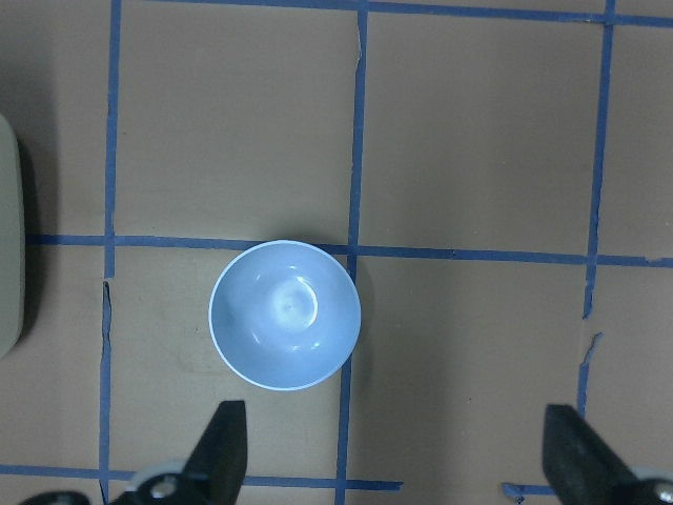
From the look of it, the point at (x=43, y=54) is 48.0 centimetres from the camera.
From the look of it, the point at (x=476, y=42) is 48.0 centimetres from the camera.
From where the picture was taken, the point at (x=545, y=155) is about 48.5 centimetres away.
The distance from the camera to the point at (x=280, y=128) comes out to 48.5 centimetres.
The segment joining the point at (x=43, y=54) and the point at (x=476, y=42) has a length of 42.8 centimetres.
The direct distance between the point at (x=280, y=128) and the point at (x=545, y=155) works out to 26.5 centimetres.
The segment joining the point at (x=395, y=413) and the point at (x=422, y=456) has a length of 5.2 centimetres.
